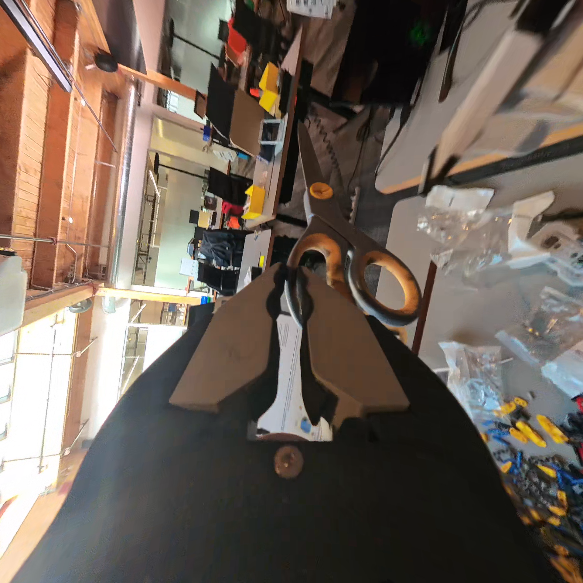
which is nearer, the spot at (383, 394) or the spot at (423, 326) Answer: spot at (383, 394)
Measure the straight-line distance from the spot at (423, 326) to the spot at (568, 550). Answer in mm. Digits only. Answer: 378
How far does the spot at (144, 415) lie from the point of view of this shot in mm? Digits only. Answer: 62
Is the spot at (172, 412) in front of the spot at (44, 14), as seen from the camera? Yes or no? Answer: Yes.
Give the depth of the spot at (568, 550) relative to the camera. Answer in mm. Digits only. Answer: 339
From where this photo was taken, how far away is the spot at (210, 115) in mm? Digits only. Answer: 1386
How far are the spot at (44, 14) and the spot at (172, 412) from each other in mm? Digits only. Answer: 6423
